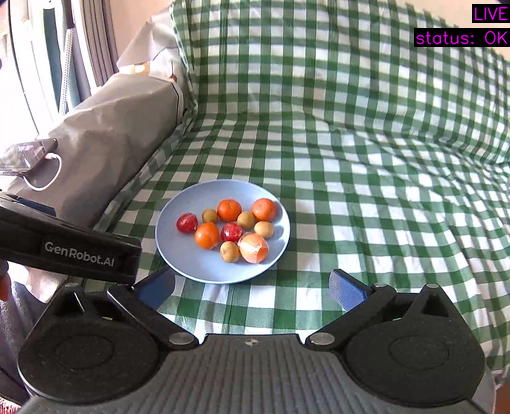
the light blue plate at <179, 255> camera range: 12.5 inches
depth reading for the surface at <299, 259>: 13.0 inches
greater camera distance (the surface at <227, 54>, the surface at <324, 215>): The surface at <227, 54>
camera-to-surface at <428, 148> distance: 20.8 inches
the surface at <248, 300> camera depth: 11.4 inches
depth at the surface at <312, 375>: 1.7 inches
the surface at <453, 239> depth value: 13.1 inches
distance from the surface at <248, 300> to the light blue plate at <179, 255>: 4.4 inches
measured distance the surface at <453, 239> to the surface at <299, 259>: 12.5 inches
